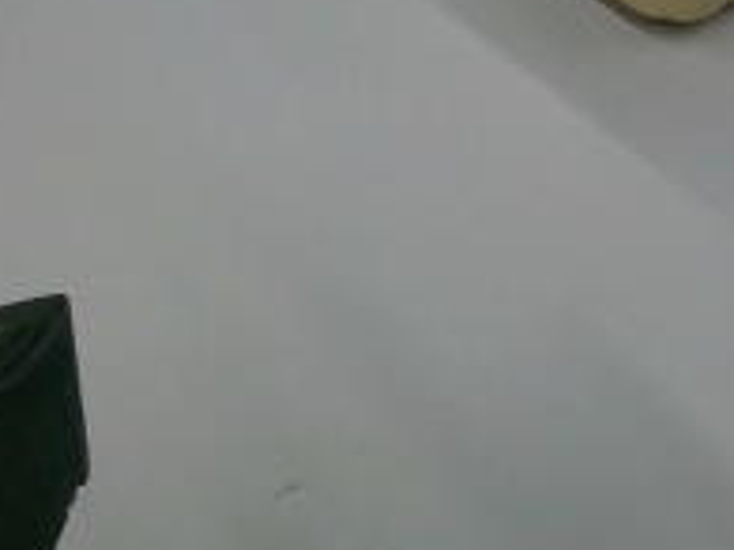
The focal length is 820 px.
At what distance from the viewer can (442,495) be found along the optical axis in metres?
0.18

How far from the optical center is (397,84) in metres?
0.26

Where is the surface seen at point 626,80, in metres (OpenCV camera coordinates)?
(0.086, -0.064, 0.265)

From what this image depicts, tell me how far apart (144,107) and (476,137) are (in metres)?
0.10

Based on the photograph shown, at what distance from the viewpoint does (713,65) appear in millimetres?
270

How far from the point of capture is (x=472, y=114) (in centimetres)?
25.4

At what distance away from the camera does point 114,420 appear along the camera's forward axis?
19.1 cm

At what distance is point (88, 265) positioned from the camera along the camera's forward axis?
21.6 cm

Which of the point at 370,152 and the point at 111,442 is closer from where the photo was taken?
the point at 111,442

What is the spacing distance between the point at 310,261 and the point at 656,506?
105mm

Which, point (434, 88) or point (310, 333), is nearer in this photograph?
point (310, 333)

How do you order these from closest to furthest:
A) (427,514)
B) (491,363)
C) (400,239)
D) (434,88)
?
(427,514), (491,363), (400,239), (434,88)

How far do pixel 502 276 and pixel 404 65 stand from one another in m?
0.09

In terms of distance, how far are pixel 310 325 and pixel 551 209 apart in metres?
0.08

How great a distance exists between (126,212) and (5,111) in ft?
0.18

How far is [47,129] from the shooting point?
245 millimetres

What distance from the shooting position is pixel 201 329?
20.6 cm

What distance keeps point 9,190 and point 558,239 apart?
0.500 feet

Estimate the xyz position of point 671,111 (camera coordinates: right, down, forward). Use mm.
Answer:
(98, -52, 257)

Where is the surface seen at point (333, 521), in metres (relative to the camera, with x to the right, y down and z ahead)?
(-0.007, 0.053, 0.178)

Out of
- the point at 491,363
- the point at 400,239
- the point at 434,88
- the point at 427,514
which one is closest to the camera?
the point at 427,514

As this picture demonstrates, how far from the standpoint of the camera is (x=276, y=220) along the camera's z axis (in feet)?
0.74

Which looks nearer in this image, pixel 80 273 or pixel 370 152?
pixel 80 273
